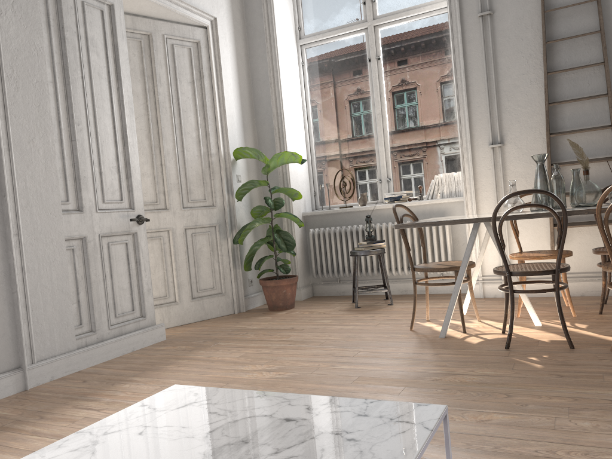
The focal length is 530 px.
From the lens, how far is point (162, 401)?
1511mm

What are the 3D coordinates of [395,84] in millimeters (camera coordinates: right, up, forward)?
(945, 1581, 5603)

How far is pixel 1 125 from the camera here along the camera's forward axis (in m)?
3.20

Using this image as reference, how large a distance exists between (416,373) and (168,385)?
4.56ft

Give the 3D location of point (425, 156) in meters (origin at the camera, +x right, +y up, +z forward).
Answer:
(1.25, 0.80, 5.51)

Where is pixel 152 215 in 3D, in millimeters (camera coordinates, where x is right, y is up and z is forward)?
(-1373, 166, 4728)

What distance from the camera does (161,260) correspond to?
15.7 feet

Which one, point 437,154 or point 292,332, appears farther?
point 437,154

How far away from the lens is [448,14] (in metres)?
4.82

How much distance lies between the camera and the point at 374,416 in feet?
4.10

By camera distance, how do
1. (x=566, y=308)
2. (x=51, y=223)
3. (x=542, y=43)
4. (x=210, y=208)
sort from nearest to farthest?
1. (x=51, y=223)
2. (x=566, y=308)
3. (x=542, y=43)
4. (x=210, y=208)

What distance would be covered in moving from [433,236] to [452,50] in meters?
1.73

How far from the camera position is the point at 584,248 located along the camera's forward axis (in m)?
4.46

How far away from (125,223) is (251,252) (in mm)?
1467

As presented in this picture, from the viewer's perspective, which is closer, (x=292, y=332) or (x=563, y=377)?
(x=563, y=377)

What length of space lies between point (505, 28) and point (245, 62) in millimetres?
2640

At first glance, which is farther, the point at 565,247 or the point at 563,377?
the point at 565,247

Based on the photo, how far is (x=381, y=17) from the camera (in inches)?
220

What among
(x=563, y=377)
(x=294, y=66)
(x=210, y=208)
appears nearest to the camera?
(x=563, y=377)

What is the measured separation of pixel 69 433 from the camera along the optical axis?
241cm

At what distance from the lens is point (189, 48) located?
5049mm

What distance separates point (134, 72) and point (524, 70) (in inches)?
134

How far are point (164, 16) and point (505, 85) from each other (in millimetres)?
3116
